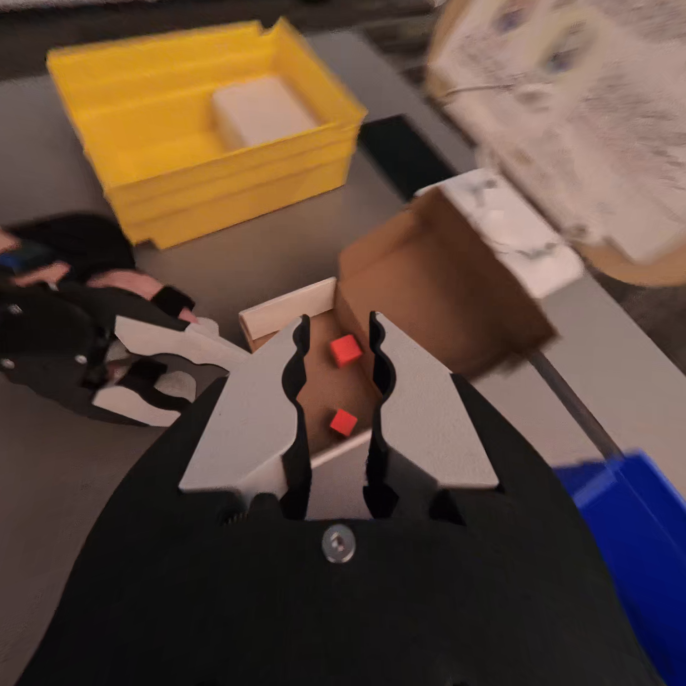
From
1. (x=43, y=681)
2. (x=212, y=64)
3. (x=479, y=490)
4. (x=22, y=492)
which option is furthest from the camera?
(x=212, y=64)

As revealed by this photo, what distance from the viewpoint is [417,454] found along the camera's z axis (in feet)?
0.227

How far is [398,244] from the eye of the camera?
0.940 feet

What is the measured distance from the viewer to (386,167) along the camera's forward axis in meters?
0.453

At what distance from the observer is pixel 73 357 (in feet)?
0.613

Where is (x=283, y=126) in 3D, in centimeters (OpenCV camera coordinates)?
(-7.9, -28.5, 37.8)

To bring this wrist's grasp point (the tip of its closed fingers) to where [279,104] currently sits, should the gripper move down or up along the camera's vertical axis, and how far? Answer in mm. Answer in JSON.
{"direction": "up", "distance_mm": 313}

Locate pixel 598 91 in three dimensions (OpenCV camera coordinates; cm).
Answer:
(20.2, -19.9, 22.7)

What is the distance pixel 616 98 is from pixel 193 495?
364 mm

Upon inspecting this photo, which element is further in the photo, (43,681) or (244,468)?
(244,468)

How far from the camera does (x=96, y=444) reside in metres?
0.267

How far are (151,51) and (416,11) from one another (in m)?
3.050

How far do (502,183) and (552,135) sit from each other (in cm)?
23.0

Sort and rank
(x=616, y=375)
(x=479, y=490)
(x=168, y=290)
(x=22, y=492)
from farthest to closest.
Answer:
(x=616, y=375)
(x=22, y=492)
(x=168, y=290)
(x=479, y=490)

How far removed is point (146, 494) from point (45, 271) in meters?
0.297

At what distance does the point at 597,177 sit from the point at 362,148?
0.336 meters

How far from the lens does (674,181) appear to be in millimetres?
210

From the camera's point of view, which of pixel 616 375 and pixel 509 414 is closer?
pixel 509 414

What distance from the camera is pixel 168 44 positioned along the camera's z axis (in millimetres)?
347

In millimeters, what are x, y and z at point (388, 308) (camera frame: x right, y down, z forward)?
(45, -33, 282)

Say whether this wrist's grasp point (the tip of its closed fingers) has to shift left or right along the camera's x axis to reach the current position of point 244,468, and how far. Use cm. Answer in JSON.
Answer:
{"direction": "left", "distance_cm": 2.1}

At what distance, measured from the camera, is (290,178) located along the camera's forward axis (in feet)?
1.172

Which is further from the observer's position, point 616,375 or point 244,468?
point 616,375

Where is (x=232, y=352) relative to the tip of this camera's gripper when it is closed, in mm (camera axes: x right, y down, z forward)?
(-80, 20, 59)

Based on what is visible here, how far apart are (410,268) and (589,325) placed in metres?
0.284

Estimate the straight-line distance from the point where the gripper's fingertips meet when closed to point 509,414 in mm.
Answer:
272

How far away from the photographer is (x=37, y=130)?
0.400 metres
